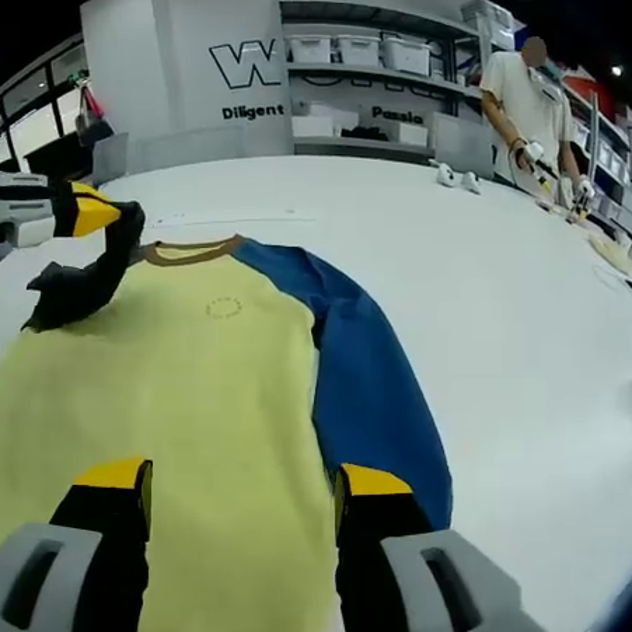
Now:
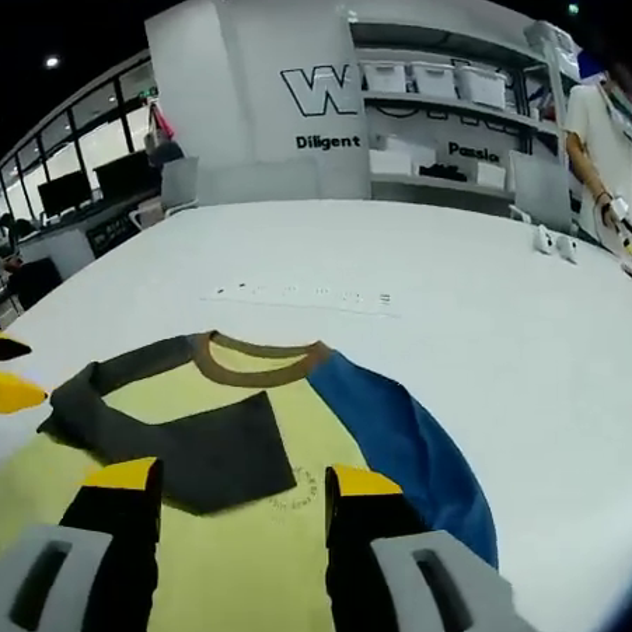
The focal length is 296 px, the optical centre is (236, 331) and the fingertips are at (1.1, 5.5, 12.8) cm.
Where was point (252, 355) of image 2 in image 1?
[188, 249]
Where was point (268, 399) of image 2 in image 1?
[201, 268]
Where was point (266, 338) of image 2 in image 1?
[198, 240]
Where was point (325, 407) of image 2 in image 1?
[244, 265]
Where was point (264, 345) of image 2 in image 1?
[196, 243]
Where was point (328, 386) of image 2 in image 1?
[245, 255]
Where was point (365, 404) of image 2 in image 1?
[275, 261]
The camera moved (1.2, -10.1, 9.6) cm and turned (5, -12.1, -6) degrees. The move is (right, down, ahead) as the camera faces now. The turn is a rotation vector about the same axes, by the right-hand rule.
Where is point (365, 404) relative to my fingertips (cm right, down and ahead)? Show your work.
In image 1: (275, 261)
Lens distortion: too large to triangulate
Depth ≈ 21.6 cm
Right of the camera ≈ 10.2 cm
Down from the camera ≈ 5.8 cm
Offset = (right, down, depth) - fingertips = (10.2, 5.8, 21.6) - (1.1, 5.5, 12.8) = (9.1, 0.3, 8.8) cm
Between the fingers? no
